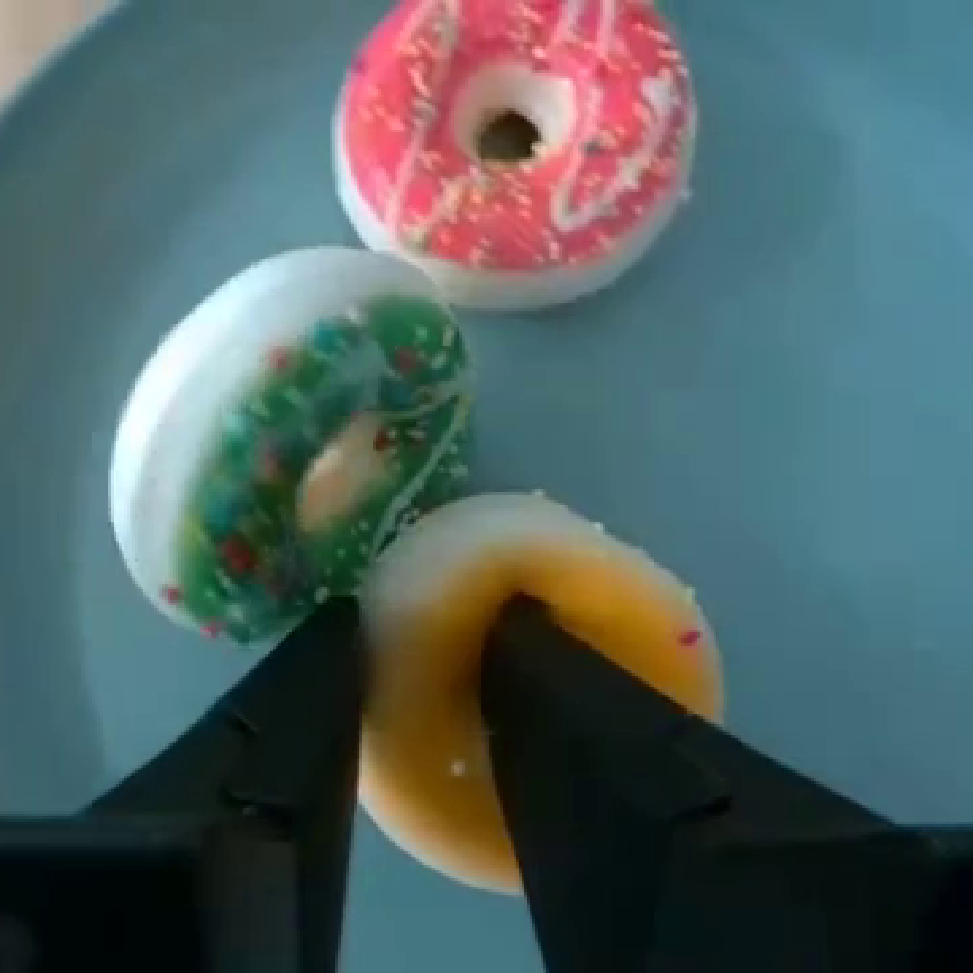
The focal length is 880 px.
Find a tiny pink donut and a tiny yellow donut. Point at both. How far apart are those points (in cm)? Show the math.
Tiny pink donut: pixel (522, 225), depth ≈ 10.9 cm
Tiny yellow donut: pixel (504, 544), depth ≈ 9.8 cm
Gap across the image ≈ 3.9 cm
Depth gap = 10.9 - 9.8 = 1.1 cm
Distance = √(gap across the image² + depth gap²) = √(3.9² + 1.1²) = 4.1 cm
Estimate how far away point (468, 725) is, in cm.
9.8
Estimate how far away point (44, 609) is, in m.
0.128
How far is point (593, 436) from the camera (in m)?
0.123
